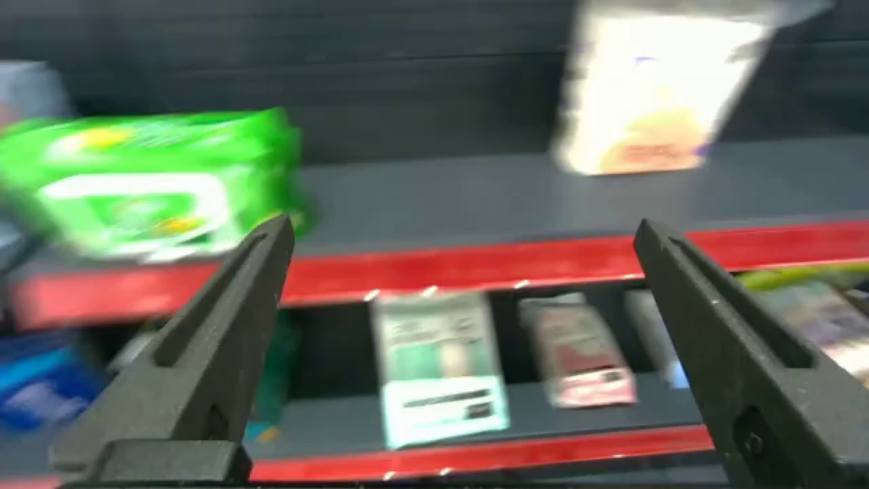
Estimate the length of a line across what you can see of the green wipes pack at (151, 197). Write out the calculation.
Physical span ≈ 11.6 cm
Opposite edges: (148, 116), (155, 262)
Span in pixels = sqrt((155 - 148)^2 + (262 - 116)^2) = 146 px
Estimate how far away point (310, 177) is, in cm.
46.0
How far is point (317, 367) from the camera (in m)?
0.751
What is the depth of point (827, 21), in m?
0.579
